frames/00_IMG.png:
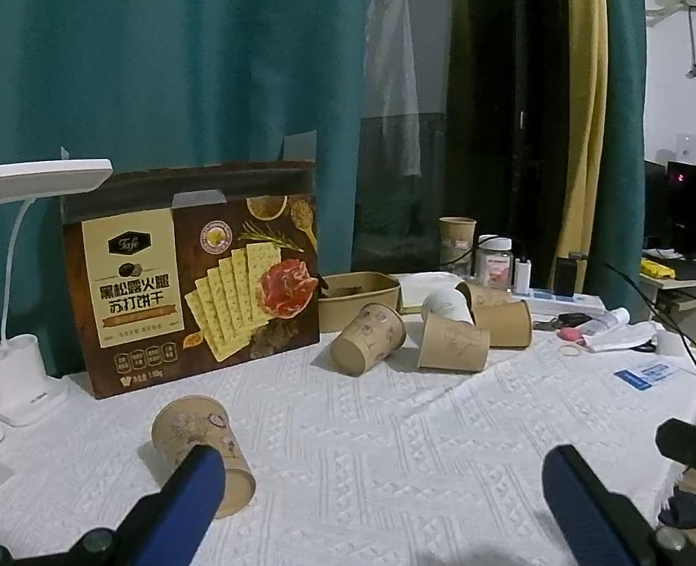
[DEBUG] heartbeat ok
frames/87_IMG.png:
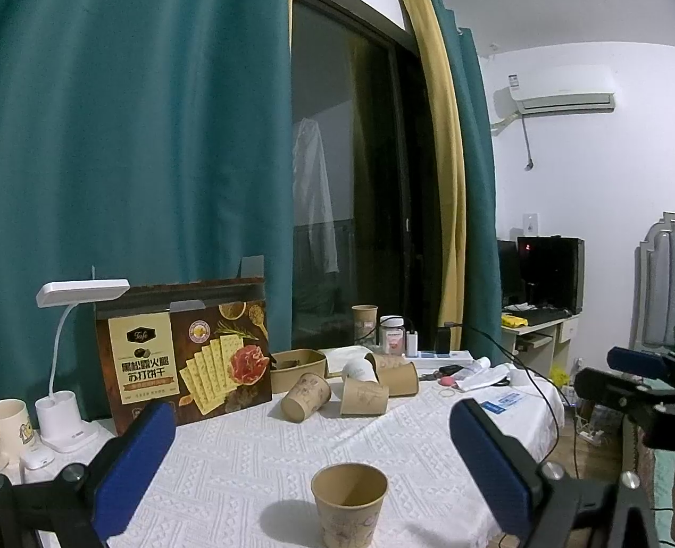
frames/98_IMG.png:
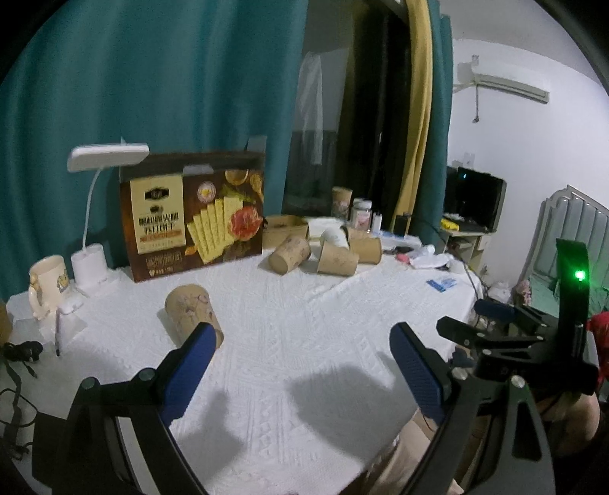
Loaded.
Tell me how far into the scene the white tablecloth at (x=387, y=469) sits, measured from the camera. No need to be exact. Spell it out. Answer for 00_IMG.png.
thirty-five centimetres
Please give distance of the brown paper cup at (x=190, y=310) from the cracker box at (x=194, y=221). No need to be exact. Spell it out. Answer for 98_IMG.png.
twenty-four centimetres
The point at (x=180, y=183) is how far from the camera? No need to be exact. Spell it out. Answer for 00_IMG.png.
forty-six centimetres
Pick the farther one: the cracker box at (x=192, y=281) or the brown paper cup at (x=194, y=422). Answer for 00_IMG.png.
the cracker box
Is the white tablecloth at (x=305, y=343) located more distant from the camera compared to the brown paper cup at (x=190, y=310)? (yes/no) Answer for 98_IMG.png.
yes
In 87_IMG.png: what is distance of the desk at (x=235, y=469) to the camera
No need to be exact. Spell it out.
thirty-nine centimetres
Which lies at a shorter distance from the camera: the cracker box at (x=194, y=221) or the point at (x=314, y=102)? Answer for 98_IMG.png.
the cracker box at (x=194, y=221)
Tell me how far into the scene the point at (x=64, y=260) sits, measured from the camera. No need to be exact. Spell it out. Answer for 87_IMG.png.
forty-four centimetres
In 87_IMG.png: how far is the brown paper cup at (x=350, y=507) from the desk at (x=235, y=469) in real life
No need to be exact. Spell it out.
twenty-four centimetres
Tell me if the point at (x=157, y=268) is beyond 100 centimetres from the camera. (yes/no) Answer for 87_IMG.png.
no
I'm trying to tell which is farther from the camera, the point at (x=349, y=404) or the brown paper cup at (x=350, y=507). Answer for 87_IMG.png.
the point at (x=349, y=404)
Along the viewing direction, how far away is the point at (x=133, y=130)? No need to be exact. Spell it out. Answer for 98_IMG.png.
thirty-six centimetres
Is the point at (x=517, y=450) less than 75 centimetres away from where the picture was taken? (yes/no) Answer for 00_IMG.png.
yes
